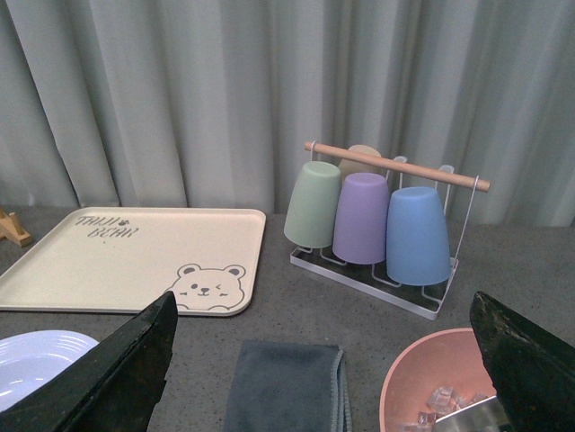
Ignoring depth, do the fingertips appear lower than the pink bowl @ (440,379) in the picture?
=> No
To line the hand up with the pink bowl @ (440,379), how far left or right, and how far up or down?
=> Right by 5.3in and down by 8.9in
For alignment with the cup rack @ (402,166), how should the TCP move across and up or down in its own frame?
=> Right by 5.6in and down by 4.1in
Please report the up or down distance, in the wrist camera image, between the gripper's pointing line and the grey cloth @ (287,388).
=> Down by 10.6in
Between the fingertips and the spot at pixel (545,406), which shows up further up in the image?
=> The fingertips
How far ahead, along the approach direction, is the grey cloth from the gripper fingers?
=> ~6.3in
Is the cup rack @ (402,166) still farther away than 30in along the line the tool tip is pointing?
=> No
